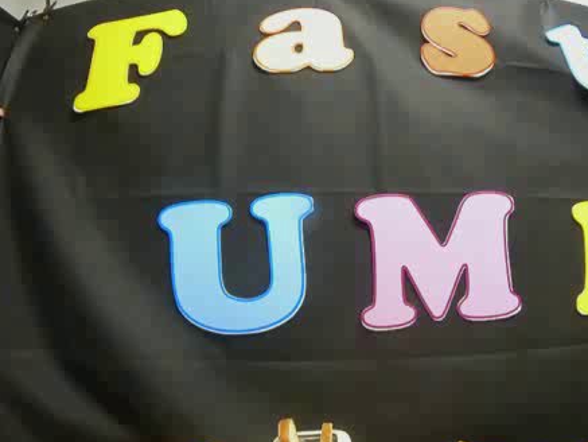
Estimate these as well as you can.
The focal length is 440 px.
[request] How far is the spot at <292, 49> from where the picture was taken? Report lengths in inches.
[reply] The spot at <292, 49> sits about 39.1 inches away.
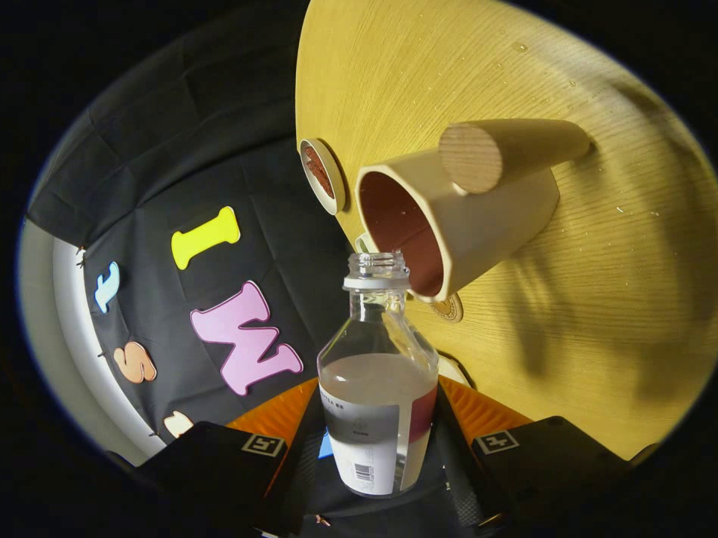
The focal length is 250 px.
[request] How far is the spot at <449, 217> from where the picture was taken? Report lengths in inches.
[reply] The spot at <449, 217> sits about 4.0 inches away.
